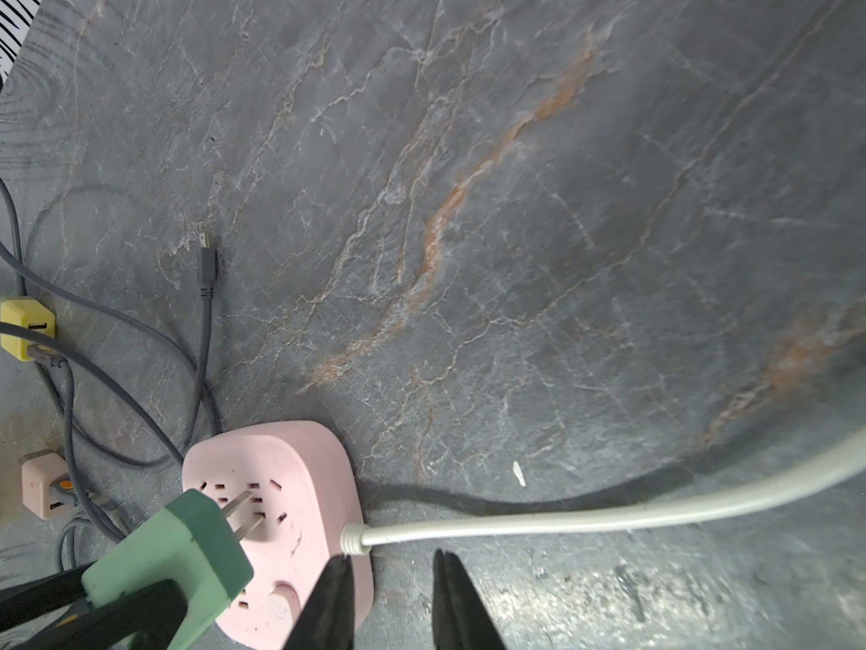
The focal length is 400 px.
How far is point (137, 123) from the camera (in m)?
0.252
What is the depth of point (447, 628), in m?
0.079
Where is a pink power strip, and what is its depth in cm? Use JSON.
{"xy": [275, 460], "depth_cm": 17.2}
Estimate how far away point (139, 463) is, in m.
0.292
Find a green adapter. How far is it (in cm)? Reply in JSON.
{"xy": [185, 547], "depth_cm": 14.5}
